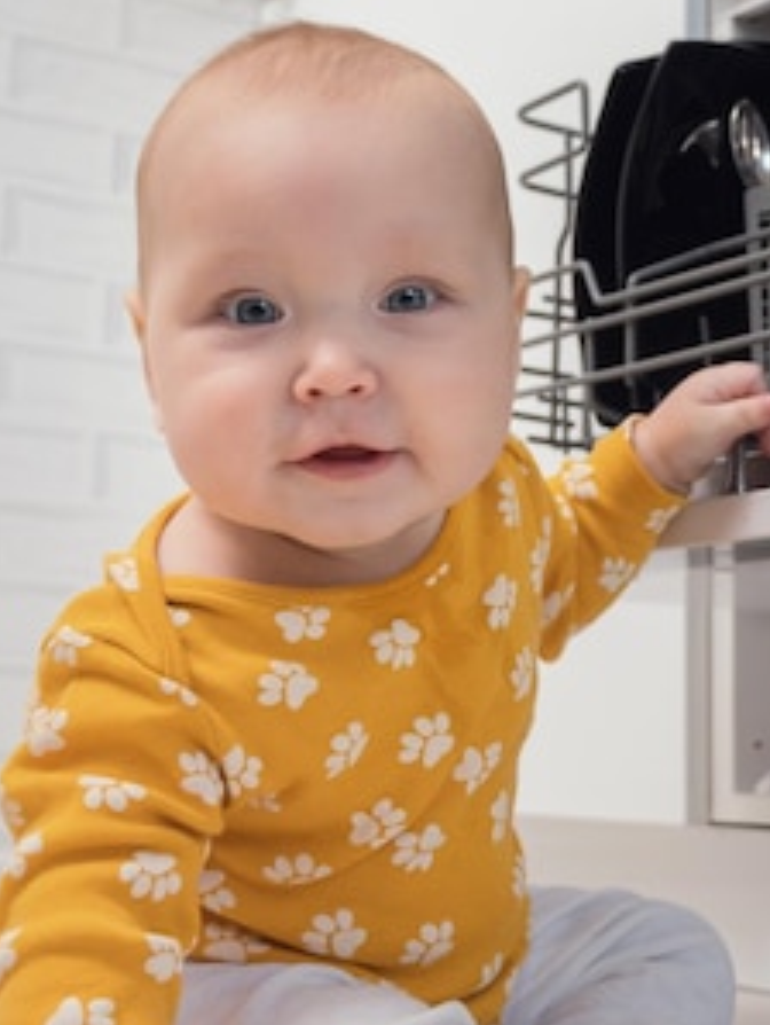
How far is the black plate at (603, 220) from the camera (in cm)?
107.5
